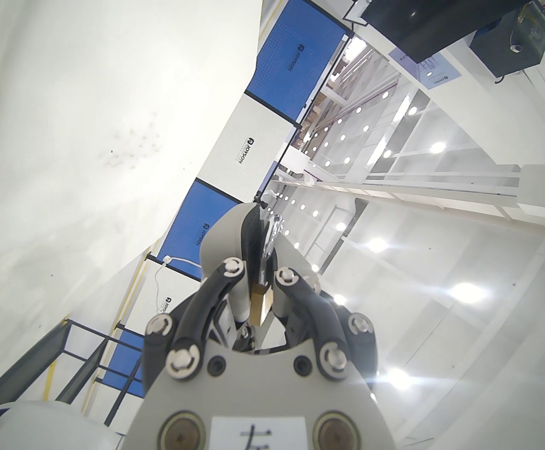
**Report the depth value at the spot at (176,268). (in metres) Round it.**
About 3.31 metres

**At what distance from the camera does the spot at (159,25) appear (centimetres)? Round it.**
About 15 centimetres

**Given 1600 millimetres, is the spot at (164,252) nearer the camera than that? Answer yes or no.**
No

